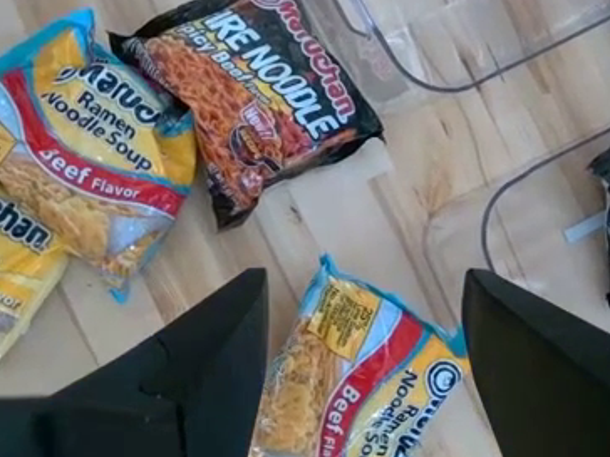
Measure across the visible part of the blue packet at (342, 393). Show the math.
True span ~ 9.2 cm
Endpoints: (277, 358), (421, 435)
Span in the image = sqrt((421 - 277)**2 + (435 - 358)**2) = 163 px
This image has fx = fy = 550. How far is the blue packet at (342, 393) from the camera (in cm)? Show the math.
Distance from the camera = focal length * true span / span in the image = 550 * 9.2 / 163 = 31.0 cm
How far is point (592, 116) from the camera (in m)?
0.405
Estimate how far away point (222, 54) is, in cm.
31.4
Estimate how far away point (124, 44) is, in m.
0.323
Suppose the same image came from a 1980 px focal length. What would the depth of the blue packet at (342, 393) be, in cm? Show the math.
Distance from the camera = focal length * true span / span in the image = 1980 * 9.2 / 163 = 111.8 cm
